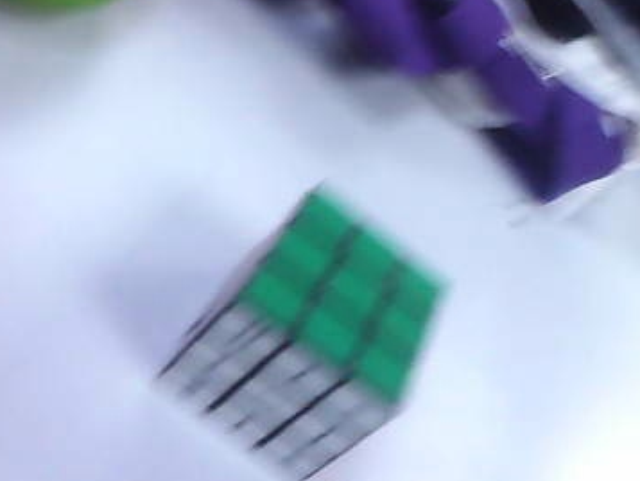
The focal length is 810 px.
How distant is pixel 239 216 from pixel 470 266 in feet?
0.39

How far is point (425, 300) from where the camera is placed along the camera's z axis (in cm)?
26.1

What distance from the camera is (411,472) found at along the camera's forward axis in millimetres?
297

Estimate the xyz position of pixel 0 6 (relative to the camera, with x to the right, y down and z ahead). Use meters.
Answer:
(-0.116, -0.087, 0.313)

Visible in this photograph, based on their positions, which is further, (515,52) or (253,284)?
(515,52)

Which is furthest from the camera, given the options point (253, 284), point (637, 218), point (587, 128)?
point (637, 218)

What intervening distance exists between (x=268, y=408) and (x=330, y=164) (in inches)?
5.50

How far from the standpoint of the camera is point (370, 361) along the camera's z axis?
0.24 meters

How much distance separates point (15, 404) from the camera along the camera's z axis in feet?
0.79

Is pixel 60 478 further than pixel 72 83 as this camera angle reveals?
No

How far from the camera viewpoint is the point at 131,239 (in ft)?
0.94

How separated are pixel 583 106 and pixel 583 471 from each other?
0.18m

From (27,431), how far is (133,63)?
0.15 metres

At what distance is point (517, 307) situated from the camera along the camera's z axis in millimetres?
377

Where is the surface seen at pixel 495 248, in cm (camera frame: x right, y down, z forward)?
(8.6, 0.4, 39.3)

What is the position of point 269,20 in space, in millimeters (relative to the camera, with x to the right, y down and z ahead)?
(-24, -106, 394)

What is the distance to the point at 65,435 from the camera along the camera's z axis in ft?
0.80

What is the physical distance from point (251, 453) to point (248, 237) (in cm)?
8.2

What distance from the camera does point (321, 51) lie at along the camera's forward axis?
1.321 ft

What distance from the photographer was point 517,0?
45.3cm

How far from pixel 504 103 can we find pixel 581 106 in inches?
1.63

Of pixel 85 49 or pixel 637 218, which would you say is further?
pixel 637 218

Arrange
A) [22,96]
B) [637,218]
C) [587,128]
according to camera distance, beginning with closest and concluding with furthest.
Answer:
1. [22,96]
2. [587,128]
3. [637,218]
